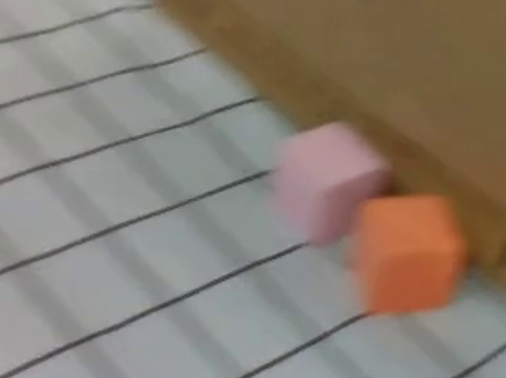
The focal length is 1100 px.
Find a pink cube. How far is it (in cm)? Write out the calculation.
Pixel: (326, 170)
Edges: (286, 216), (362, 140)
Apparent size = sqrt((362 - 286)^2 + (216 - 140)^2) = 107 px
Real size: about 4.7 cm
Depth = focal length * real size / apparent size = 1100 * 4.7 / 107 = 48.3 cm
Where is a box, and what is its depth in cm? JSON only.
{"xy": [368, 2], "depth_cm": 45.0}
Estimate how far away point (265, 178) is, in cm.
50.3
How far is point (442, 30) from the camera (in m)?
0.43
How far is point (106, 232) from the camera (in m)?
0.46
